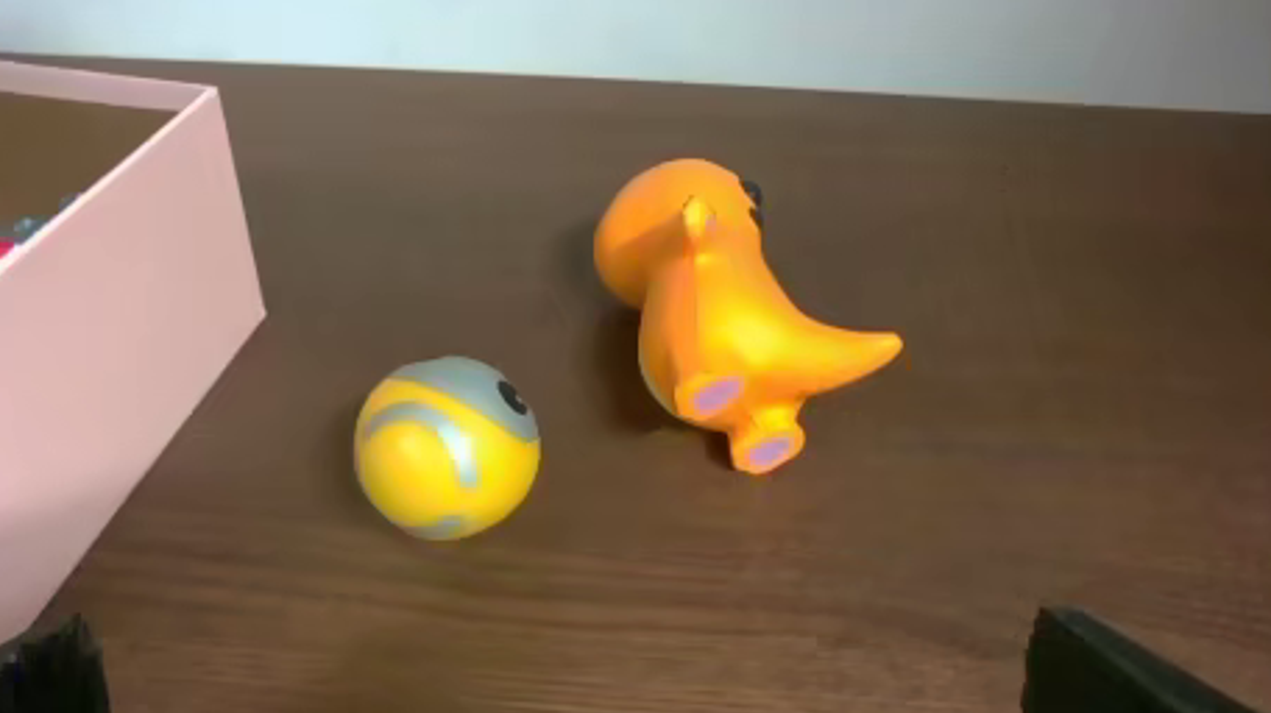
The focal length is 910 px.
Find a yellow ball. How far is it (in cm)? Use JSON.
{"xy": [447, 449], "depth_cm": 27.7}
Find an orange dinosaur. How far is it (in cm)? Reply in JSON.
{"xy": [737, 355], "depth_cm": 30.6}
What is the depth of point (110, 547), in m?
0.292
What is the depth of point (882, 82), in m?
0.593
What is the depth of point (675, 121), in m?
0.553
